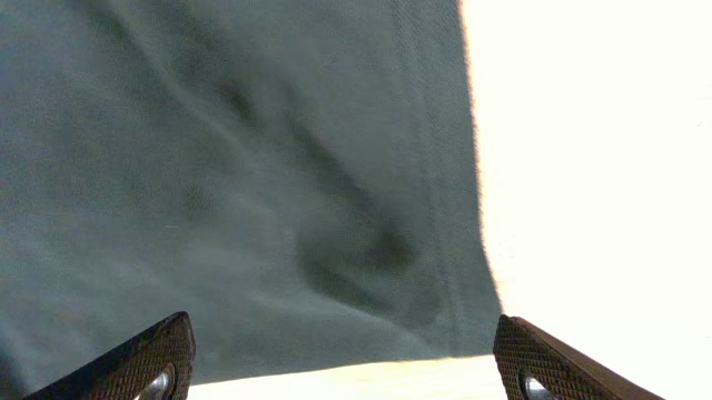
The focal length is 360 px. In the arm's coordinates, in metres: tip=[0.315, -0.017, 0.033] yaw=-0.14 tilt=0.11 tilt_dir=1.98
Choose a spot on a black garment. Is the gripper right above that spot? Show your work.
Black garment: pixel (238, 188)
Spot straight below the gripper: (359, 251)
Error right in the picture ~ -0.045 m
Error up in the picture ~ 0.024 m
Picture right, in the arm's axes = (cos(yaw), sin(yaw)) = (cos(-0.14), sin(-0.14)) = (0.990, -0.140)
Picture up, in the arm's axes = (-sin(yaw), cos(yaw)) = (0.140, 0.990)
Move = error right * picture right + error up * picture up = -0.045 * (0.990, -0.140) + 0.024 * (0.140, 0.990) = (-0.041, 0.030) m
Target = tip + move = (0.315, -0.017) + (-0.041, 0.030) = (0.274, 0.013) m
Length of the move = sqrt((-0.041)**2 + 0.030**2) = 0.051 m
Lined up (within 0.02 m)? 0.051 >= 0.02, so no
